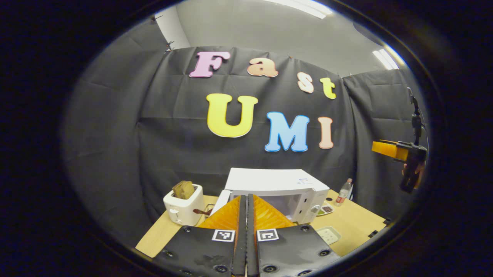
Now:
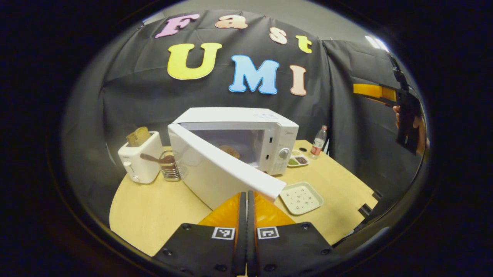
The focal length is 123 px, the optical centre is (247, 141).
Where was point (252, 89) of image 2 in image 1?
[286, 148]
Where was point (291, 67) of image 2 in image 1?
[319, 119]
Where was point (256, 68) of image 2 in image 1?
[289, 126]
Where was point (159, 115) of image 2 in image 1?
[198, 167]
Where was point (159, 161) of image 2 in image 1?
[205, 213]
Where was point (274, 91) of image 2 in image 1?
[305, 148]
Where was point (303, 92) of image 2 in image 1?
[330, 145]
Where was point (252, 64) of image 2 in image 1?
[285, 122]
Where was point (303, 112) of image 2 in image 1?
[331, 164]
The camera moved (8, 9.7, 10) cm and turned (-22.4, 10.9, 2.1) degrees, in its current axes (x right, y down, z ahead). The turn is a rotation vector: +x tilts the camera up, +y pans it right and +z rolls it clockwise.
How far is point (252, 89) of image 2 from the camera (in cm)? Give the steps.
Same point in image 1: (286, 148)
Lens distortion: too large to triangulate
Estimated depth ≈ 78.5 cm
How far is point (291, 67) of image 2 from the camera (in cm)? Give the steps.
Same point in image 1: (319, 119)
Lens distortion: too large to triangulate
Estimated depth ≈ 77.0 cm
